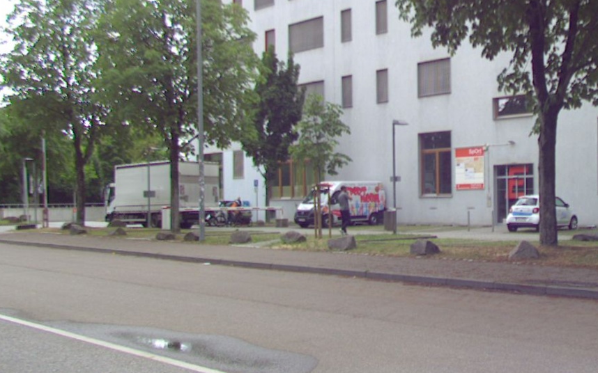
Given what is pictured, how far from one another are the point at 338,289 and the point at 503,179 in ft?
78.0

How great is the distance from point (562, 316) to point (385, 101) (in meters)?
32.1

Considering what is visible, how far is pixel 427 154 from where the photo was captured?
123 ft

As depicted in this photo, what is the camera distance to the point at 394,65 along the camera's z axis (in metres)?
39.1

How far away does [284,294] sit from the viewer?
11687 mm

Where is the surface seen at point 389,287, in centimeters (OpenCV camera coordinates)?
(158, 172, 1202)

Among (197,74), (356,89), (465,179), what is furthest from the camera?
(356,89)

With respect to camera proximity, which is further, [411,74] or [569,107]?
[411,74]

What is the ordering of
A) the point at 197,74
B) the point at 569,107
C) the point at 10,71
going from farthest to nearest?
the point at 10,71, the point at 197,74, the point at 569,107

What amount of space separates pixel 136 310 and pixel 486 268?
21.2ft

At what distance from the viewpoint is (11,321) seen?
10.0 m

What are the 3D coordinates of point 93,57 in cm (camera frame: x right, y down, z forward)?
(-895, -559, 3325)

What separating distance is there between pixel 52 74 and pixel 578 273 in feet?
83.5

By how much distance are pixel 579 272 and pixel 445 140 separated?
28.1 meters

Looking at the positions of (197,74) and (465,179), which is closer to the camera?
(197,74)

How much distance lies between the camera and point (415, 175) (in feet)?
124

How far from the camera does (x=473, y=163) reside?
114ft

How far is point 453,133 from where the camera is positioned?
35834mm

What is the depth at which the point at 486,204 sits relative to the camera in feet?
112

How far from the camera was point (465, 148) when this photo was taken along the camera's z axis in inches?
1384

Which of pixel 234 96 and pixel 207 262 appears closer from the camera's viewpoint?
pixel 207 262

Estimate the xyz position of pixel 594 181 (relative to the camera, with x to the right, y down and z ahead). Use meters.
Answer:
(13.30, -0.20, 29.67)

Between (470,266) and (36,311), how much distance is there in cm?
764
